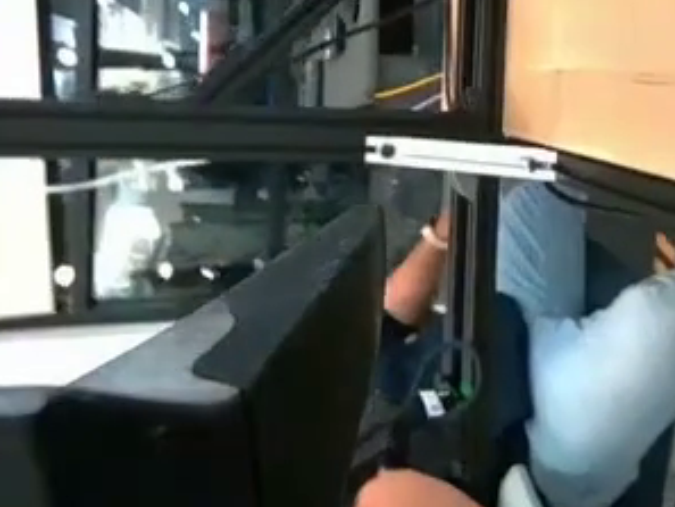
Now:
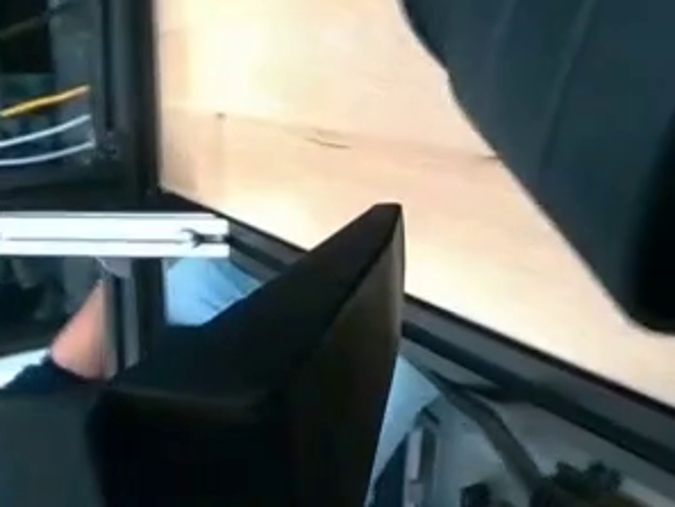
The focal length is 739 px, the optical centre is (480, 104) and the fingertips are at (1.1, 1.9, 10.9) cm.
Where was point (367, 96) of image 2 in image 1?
out of view
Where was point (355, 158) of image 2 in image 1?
[670, 90]
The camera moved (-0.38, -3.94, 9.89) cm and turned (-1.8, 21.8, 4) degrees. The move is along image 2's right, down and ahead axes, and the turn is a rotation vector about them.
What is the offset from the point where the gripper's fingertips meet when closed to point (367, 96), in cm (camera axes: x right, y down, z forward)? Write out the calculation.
Same point in image 1: out of view, so can't triangulate
Depth by eye ≈ 26.0 cm
Right of the camera = (x - centre x) × depth / focal length = (367 - 480) × 26.0 / 739 = -4.0 cm
Down from the camera = (y - centre y) × depth / focal length = (96 - 104) × 26.0 / 739 = -0.3 cm
Offset = (right, down, depth) - fingertips = (-4.0, -0.3, 26.0) - (1.1, 1.9, 10.9) = (-5.1, -2.2, 15.1) cm
Between the fingers? no
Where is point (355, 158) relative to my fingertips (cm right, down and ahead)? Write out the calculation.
Same point in image 1: (670, 90)
Lens distortion: small
Without the rotation = (670, 90) rotated by (1.8, -21.8, -4) degrees = (382, 64)
Disparity in y = 64 - 158 = -94 px
Pixels from centre = 64 - 104 = -40 px
Depth = (focal length × move down - pixels from centre × move ahead) / disparity = (739 × (-3.94) - (-40) × 9.89) / (-94) = (-2911.66 - (-395.6)) / (-94) = -2516.06 / (-94) = 26.8 cm
Right of the camera = (x - centre x) × depth / focal length = (355 - 480) × 26.8 / 739 = -4.5 cm
Down from the camera = (y - centre y) × depth / focal length = (158 - 104) × 26.8 / 739 = 2.0 cm
Offset = (right, down, depth) - fingertips = (-4.5, 2.0, 26.8) - (1.1, 1.9, 10.9) = (-5.6, 0.1, 15.9) cm
Between the fingers? no
